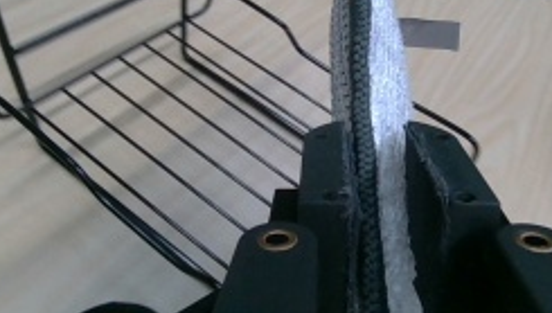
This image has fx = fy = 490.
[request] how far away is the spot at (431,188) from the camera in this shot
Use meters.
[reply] About 0.083 meters
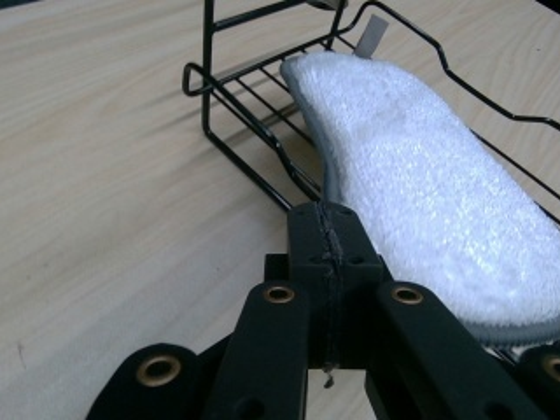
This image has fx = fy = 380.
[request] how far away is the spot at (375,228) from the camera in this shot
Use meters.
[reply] About 0.134 meters
